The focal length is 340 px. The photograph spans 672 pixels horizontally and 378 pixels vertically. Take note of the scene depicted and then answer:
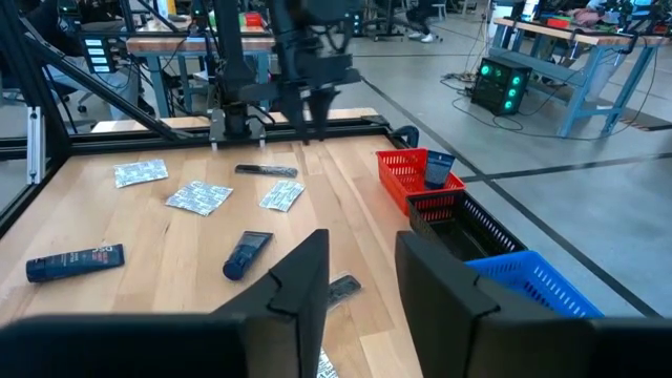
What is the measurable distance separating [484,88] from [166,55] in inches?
117.75

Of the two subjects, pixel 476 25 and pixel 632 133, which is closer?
pixel 632 133

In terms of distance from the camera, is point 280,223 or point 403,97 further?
point 403,97

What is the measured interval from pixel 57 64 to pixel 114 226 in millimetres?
349

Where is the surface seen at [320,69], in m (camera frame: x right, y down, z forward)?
(-0.018, -0.152, 0.444)

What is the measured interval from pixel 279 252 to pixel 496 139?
111.93 inches

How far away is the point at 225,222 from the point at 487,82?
3.546m

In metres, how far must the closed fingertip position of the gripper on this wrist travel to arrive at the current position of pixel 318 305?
0.035

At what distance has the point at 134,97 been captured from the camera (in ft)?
6.391

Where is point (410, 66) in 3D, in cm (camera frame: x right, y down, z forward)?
(107.0, -169.7, 481.7)

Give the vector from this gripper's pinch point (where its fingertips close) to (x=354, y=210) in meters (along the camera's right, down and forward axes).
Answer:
(0.024, 0.023, 0.491)

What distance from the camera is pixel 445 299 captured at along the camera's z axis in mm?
71

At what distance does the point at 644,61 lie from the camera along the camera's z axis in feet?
9.427

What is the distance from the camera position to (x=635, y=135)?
309.7 cm

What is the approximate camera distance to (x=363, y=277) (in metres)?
0.470

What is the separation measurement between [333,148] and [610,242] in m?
1.858

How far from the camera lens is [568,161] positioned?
2.615 m

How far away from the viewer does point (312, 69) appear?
453mm

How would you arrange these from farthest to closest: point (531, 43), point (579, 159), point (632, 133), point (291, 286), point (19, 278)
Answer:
point (531, 43)
point (632, 133)
point (579, 159)
point (19, 278)
point (291, 286)

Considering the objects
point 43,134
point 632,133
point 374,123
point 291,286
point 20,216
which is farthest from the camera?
point 632,133

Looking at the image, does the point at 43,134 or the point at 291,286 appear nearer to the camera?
the point at 291,286

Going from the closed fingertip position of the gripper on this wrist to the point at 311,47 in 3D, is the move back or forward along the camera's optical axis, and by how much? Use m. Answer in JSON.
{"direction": "forward", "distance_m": 0.337}

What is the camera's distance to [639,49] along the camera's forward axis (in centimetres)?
303.9

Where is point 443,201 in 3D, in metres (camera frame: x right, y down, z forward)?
(0.182, 0.024, 0.568)

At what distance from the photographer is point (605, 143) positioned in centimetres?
291.1

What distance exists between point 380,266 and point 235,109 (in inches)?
18.99

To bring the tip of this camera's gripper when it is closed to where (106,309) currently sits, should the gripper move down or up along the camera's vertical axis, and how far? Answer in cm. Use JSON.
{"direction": "down", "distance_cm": 13.0}
